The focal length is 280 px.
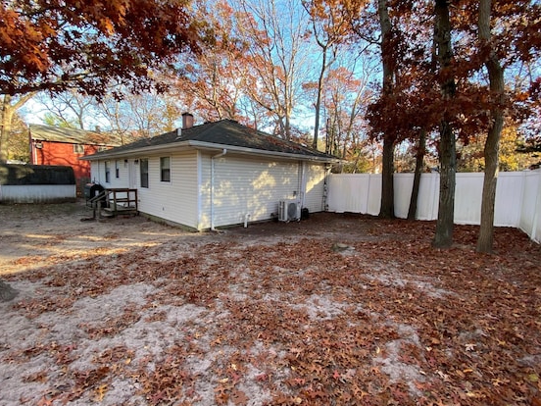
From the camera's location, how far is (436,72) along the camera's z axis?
6074mm

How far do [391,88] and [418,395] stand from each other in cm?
677

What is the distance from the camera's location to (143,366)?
7.97 ft

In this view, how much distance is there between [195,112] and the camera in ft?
60.9

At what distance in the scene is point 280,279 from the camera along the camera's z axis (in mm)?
4626

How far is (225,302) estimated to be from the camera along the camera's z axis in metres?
3.73

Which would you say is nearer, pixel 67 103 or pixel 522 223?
pixel 522 223

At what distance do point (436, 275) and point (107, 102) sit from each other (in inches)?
1011

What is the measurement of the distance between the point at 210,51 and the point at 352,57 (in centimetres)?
808

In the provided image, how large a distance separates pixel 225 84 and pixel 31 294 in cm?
1474

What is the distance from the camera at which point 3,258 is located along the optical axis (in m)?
5.29

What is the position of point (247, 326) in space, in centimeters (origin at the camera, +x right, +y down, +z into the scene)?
(-27, 141, 315)

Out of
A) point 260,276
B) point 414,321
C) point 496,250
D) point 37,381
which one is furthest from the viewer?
point 496,250

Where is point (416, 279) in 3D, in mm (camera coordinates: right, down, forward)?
(2353, 1252, 4596)

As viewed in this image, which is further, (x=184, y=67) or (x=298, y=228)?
(x=184, y=67)

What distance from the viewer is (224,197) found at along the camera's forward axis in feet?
28.4

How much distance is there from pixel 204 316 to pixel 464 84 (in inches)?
264

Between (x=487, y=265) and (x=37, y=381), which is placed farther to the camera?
(x=487, y=265)

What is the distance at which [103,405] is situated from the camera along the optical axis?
78.9 inches

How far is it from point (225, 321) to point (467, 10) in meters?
8.27

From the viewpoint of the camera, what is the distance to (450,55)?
20.0 ft

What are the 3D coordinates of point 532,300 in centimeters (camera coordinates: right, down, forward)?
(345, 129, 379)

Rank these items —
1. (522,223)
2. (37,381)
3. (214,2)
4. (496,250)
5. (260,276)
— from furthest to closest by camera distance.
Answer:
(214,2) → (522,223) → (496,250) → (260,276) → (37,381)
